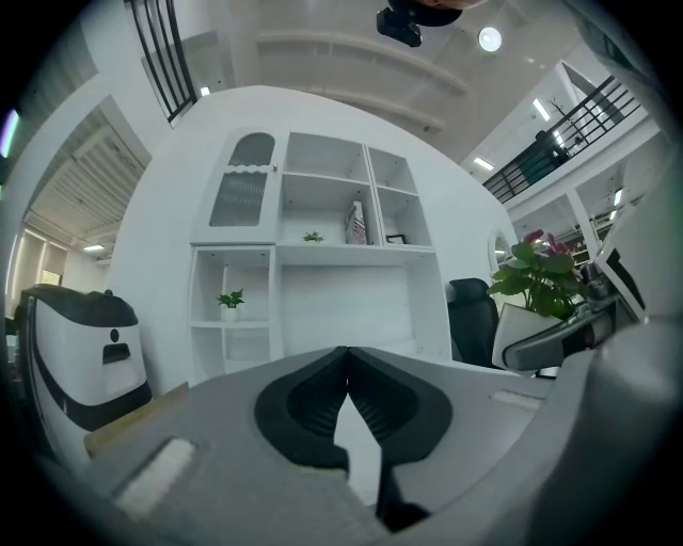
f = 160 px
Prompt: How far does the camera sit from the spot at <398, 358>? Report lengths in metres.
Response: 0.087 m

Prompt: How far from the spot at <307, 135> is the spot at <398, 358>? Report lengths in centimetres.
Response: 98.1 cm

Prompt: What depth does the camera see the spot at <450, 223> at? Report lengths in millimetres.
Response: 1077 mm

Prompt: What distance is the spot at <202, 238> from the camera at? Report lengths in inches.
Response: 16.8 in

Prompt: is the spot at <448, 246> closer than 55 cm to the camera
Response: no

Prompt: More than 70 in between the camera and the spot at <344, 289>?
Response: no

